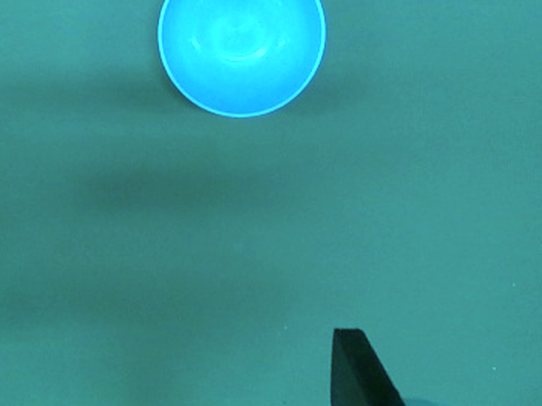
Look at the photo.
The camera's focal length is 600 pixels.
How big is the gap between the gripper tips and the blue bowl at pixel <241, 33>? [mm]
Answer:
377 mm
